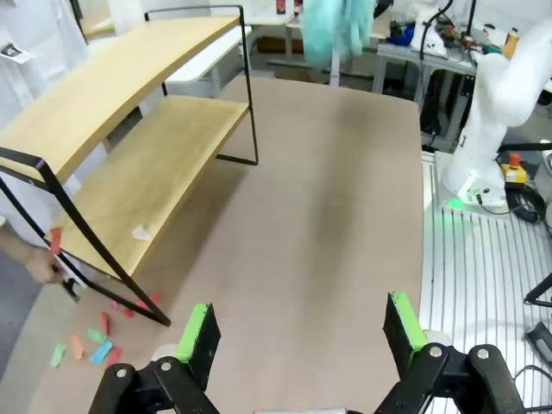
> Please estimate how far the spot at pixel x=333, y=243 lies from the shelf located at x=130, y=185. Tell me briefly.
From the spot at pixel x=333, y=243 to the shelf located at x=130, y=185 it is 14.5 inches.
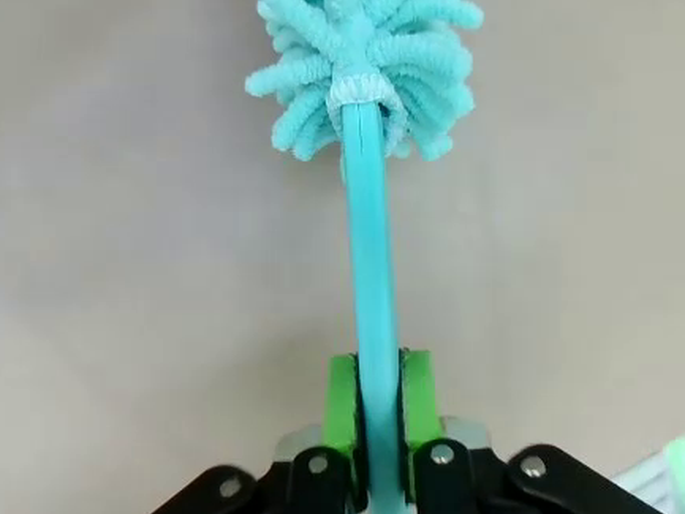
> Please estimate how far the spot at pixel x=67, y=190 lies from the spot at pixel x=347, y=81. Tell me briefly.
From the spot at pixel x=67, y=190 to the spot at pixel x=347, y=81 it is 8.3 inches.
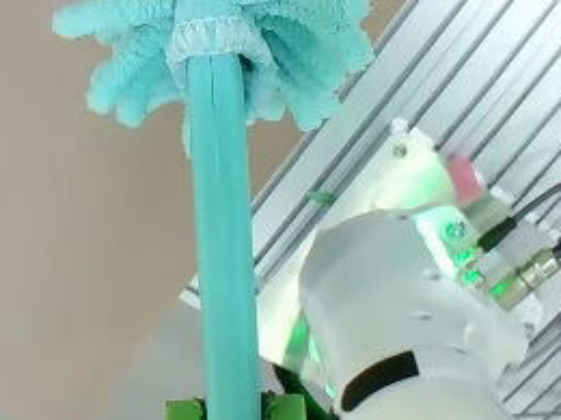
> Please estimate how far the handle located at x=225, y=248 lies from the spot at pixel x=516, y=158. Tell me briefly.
From the handle located at x=225, y=248 to the spot at pixel x=516, y=158 it is 21.4 inches.
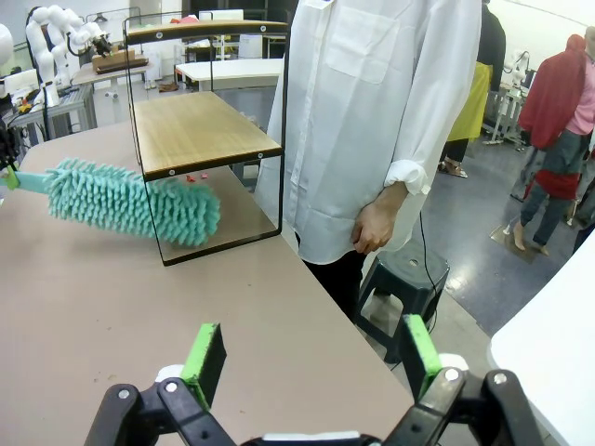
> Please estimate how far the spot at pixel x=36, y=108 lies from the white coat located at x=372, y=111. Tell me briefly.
From the spot at pixel x=36, y=108 to the white coat located at x=372, y=111 it is 91.1 inches.
